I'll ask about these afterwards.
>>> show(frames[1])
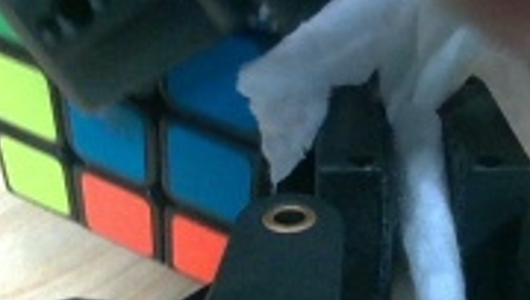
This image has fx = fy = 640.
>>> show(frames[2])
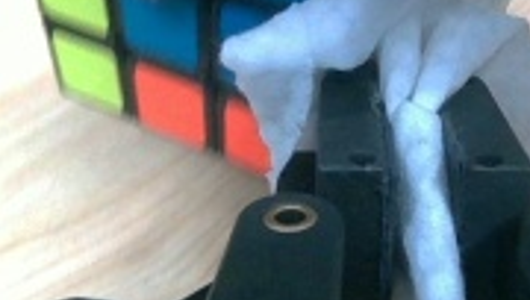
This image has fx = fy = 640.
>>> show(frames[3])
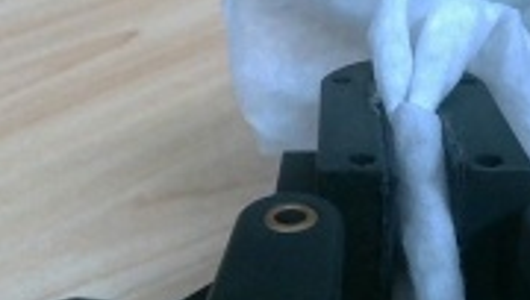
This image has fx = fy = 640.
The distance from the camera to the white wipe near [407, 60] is 8.6 centimeters.
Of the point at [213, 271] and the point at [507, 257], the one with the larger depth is the point at [213, 271].
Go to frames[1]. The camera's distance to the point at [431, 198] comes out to 9.5 centimeters.
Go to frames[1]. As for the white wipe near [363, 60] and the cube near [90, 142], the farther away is the cube.
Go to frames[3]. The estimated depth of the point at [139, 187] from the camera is 16.6 centimeters.
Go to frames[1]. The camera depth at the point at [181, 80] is 12.4 centimeters.
